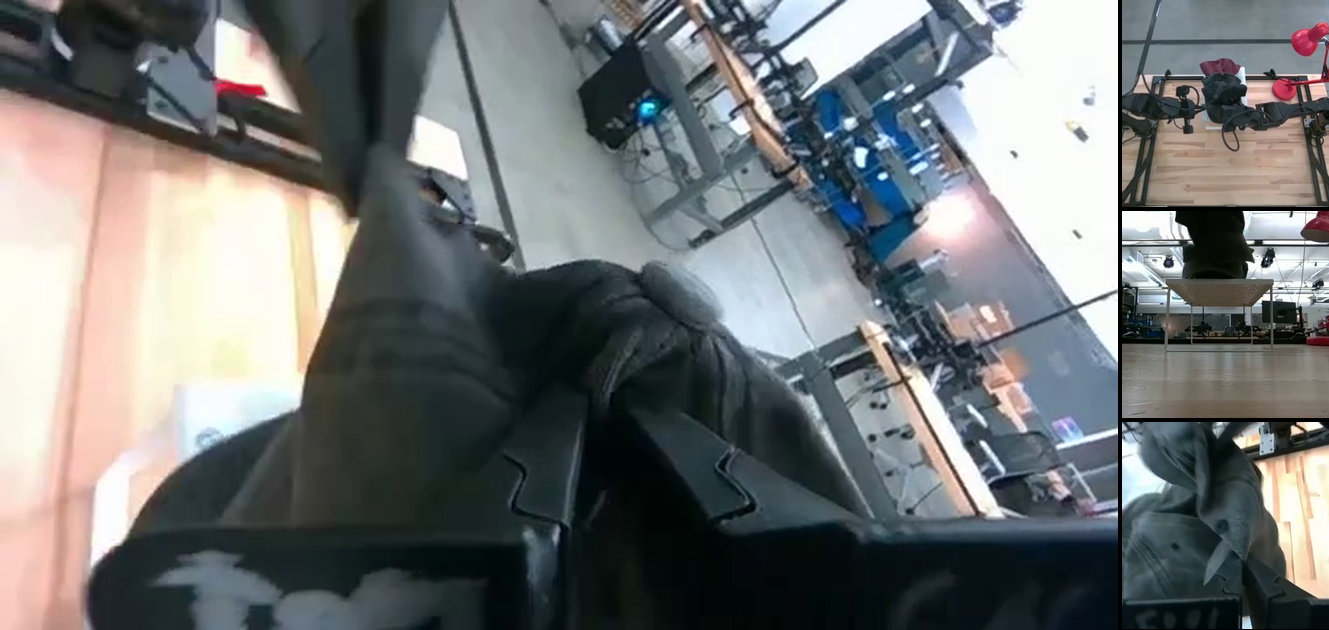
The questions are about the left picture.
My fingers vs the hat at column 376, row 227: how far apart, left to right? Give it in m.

0.049 metres left.

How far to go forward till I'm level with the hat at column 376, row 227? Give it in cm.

2.3 centimetres.

